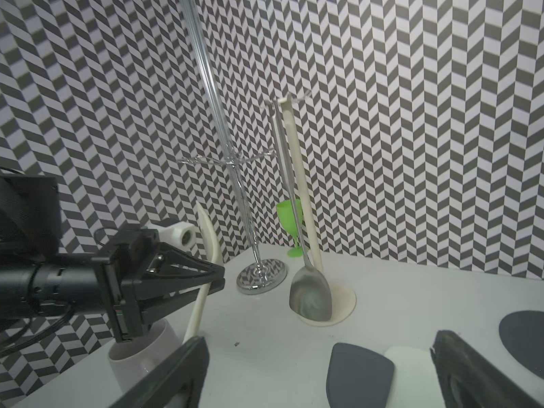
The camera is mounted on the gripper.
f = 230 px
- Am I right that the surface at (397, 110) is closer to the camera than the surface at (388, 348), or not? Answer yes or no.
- no
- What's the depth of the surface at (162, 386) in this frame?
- 7.8 cm
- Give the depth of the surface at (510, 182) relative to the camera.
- 38.3 cm
